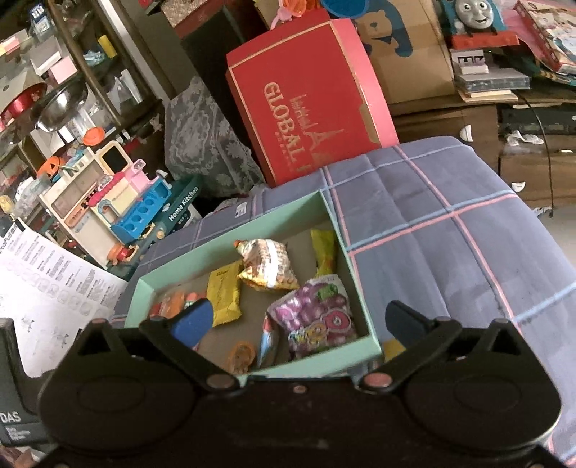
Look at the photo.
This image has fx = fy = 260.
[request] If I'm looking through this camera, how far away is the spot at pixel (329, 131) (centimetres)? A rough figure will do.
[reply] 57
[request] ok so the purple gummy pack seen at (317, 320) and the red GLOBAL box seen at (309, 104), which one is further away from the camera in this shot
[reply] red GLOBAL box
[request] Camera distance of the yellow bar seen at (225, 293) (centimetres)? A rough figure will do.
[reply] 37
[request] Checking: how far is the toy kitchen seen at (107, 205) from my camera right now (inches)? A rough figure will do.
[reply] 32
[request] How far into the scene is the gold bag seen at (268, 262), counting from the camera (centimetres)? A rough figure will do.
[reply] 33
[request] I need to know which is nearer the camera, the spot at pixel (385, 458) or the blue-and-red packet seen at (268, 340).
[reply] spot at pixel (385, 458)
